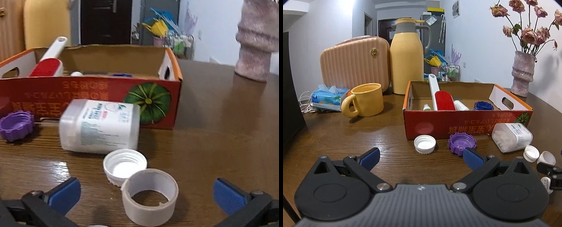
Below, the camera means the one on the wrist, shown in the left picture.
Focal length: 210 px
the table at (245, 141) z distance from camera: 26.1 cm
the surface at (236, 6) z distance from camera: 105.3 cm
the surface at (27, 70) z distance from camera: 43.3 cm
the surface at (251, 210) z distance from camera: 6.7 cm
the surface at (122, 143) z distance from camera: 21.0 cm
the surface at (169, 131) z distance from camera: 27.7 cm
